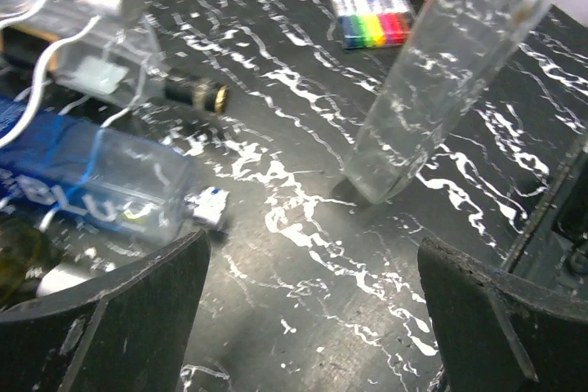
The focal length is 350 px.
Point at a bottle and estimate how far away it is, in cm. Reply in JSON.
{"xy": [87, 171], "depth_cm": 26.1}
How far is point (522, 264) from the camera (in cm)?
37.2
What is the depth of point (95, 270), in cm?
30.3
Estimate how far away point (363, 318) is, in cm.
32.6
